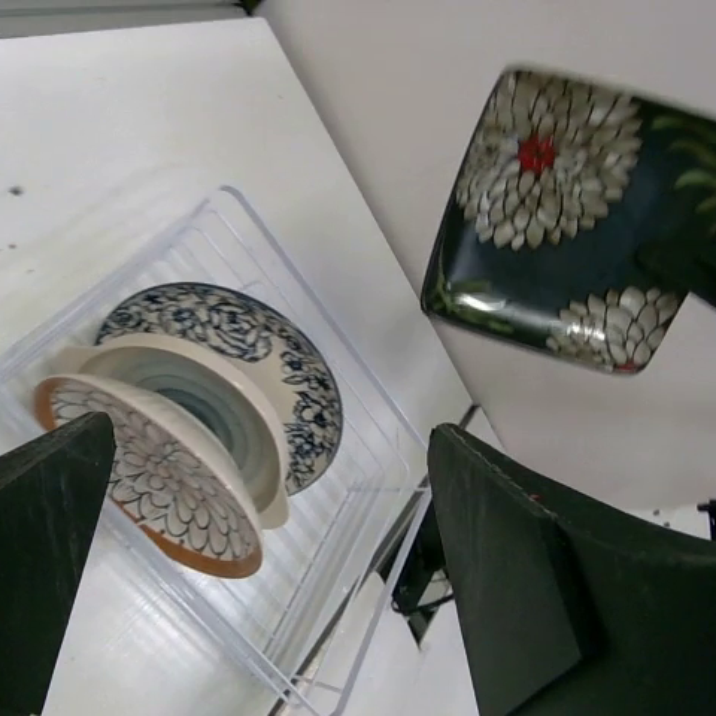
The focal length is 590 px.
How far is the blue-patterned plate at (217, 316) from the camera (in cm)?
46.2
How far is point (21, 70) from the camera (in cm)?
57.2
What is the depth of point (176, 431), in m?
0.35
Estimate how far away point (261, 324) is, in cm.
44.3
